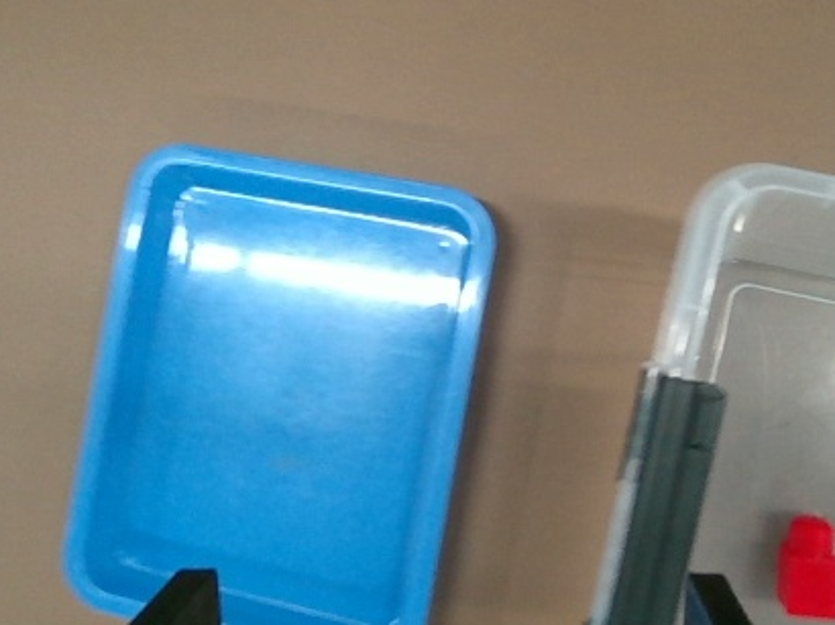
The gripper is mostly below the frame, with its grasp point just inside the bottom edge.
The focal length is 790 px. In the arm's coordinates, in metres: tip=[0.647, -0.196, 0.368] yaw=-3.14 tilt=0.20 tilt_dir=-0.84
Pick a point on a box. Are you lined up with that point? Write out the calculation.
Box: pixel (740, 220)
Spot straight below the gripper: (560, 443)
Error right in the image ≈ 0.096 m
Error up in the image ≈ 0.118 m
Image right, in the arm's axes = (cos(yaw), sin(yaw)) = (cos(-3.14), sin(-3.14)) = (-1.000, -0.002)
Image up, in the arm's axes = (-sin(yaw), cos(yaw)) = (0.002, -1.000)
Move = error right · image right + error up · image up = 0.096 · (-1.000, -0.002) + 0.118 · (0.002, -1.000) = (-0.096, -0.118) m
Goal = tip + move = (0.647, -0.196) + (-0.096, -0.118) = (0.551, -0.314) m
Distance to move = √((-0.096)² + (-0.118)²) = 0.152 m
Lined up (within 0.02 m)? 0.152 ≥ 0.02, so no
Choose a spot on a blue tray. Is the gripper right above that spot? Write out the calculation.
Blue tray: pixel (284, 402)
Spot straight below the gripper: (560, 443)
Error right in the image ≈ -0.194 m
Error up in the image ≈ 0.029 m
Image right, in the arm's axes = (cos(yaw), sin(yaw)) = (cos(-3.14), sin(-3.14)) = (-1.000, -0.002)
Image up, in the arm's axes = (-sin(yaw), cos(yaw)) = (0.002, -1.000)
Move = error right · image right + error up · image up = -0.194 · (-1.000, -0.002) + 0.029 · (0.002, -1.000) = (0.194, -0.029) m
Goal = tip + move = (0.647, -0.196) + (0.194, -0.029) = (0.841, -0.225) m
Distance to move = √(0.194² + (-0.029)²) = 0.196 m
Lined up (within 0.02 m)? 0.196 ≥ 0.02, so no
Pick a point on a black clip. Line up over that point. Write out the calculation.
Black clip: pixel (658, 577)
Spot straight below the gripper: (560, 443)
Error right in the image ≈ 0.053 m
Error up in the image ≈ -0.045 m
Image right, in the arm's axes = (cos(yaw), sin(yaw)) = (cos(-3.14), sin(-3.14)) = (-1.000, -0.002)
Image up, in the arm's axes = (-sin(yaw), cos(yaw)) = (0.002, -1.000)
Move = error right · image right + error up · image up = 0.053 · (-1.000, -0.002) + (-0.045) · (0.002, -1.000) = (-0.053, 0.045) m
Goal = tip + move = (0.647, -0.196) + (-0.053, 0.045) = (0.594, -0.151) m
Distance to move = √((-0.053)² + 0.045²) = 0.070 m
Already lined up (within 0.02 m)? 0.070 ≥ 0.02, so no
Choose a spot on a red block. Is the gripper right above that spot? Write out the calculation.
Red block: pixel (809, 562)
Spot straight below the gripper: (560, 443)
Error right in the image ≈ 0.148 m
Error up in the image ≈ -0.067 m
Image right, in the arm's axes = (cos(yaw), sin(yaw)) = (cos(-3.14), sin(-3.14)) = (-1.000, -0.002)
Image up, in the arm's axes = (-sin(yaw), cos(yaw)) = (0.002, -1.000)
Move = error right · image right + error up · image up = 0.148 · (-1.000, -0.002) + (-0.067) · (0.002, -1.000) = (-0.148, 0.067) m
Goal = tip + move = (0.647, -0.196) + (-0.148, 0.067) = (0.499, -0.129) m
Distance to move = √((-0.148)² + 0.067²) = 0.162 m
Lined up (within 0.02 m)? 0.162 ≥ 0.02, so no
